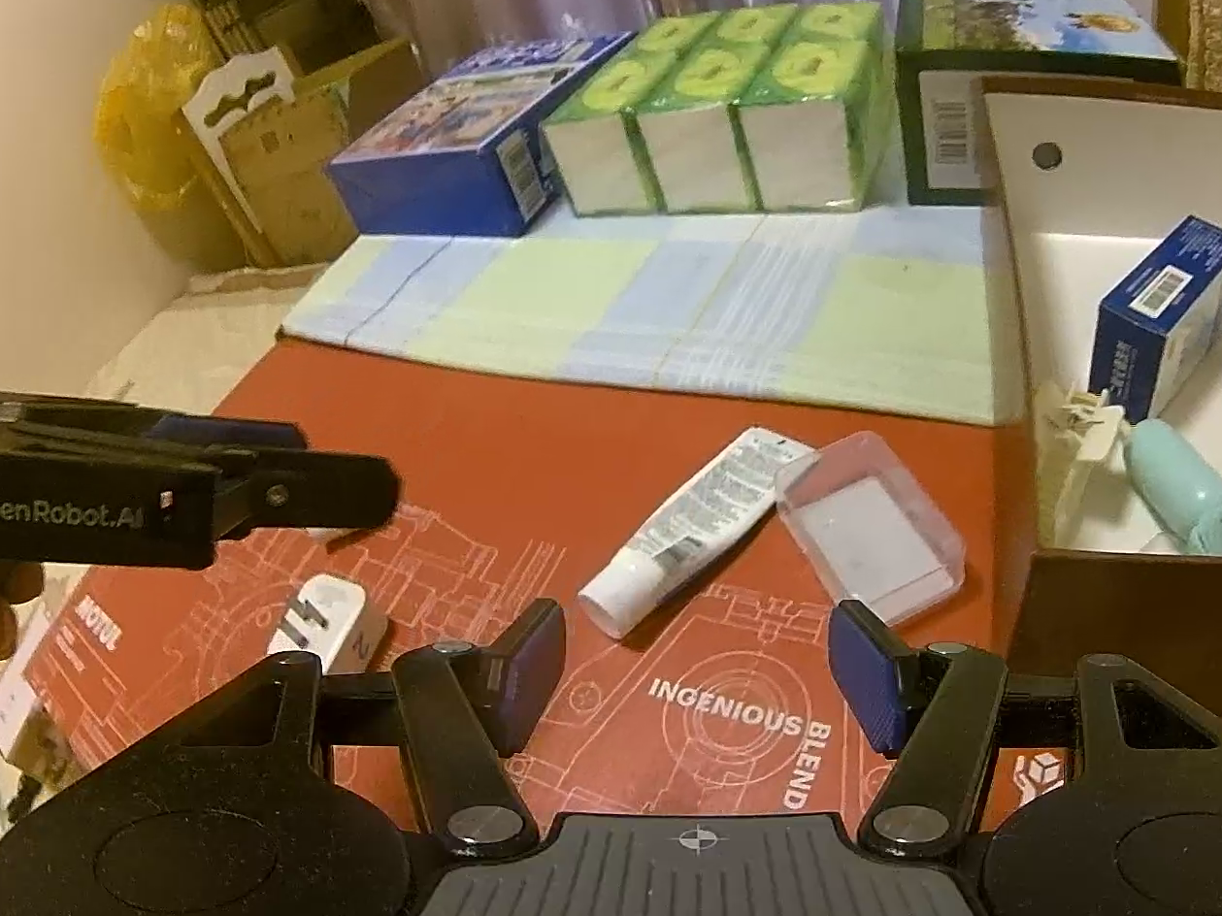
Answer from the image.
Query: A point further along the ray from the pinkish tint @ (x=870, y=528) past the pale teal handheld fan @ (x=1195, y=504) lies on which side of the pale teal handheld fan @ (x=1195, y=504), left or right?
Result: Right
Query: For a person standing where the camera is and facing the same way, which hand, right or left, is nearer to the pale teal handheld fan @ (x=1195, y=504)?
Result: Right
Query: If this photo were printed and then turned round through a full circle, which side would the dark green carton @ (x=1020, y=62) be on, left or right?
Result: Right
